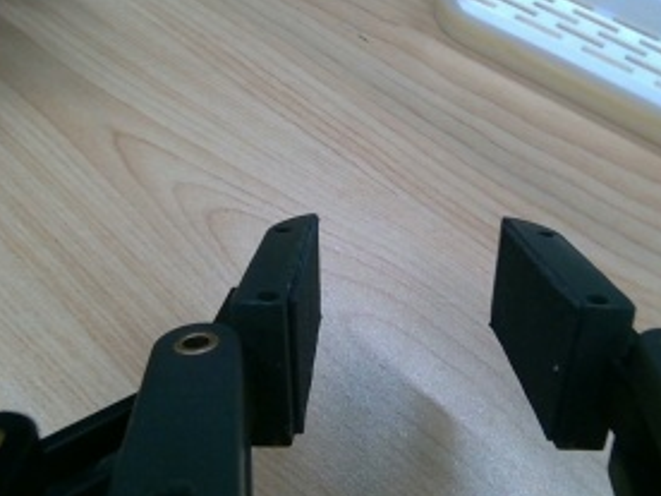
How far away does the bare wooden table at [99, 171] sit from the point where this was shot in mm? Leave out the unit. 158
Give me the depth of the white slotted tray at [650, 63]. Measure in mm. Leave out the unit. 202
So how far away from us is pixel [331, 346] in this picture in mm? Leave out the unit. 127
Is it pixel [511, 29] or pixel [166, 319] that's closer to the camera? pixel [166, 319]
Roughly how far is the bare wooden table at [99, 171] from the white slotted tray at [650, 63] in the actual scene in mm? Leave out the unit. 210
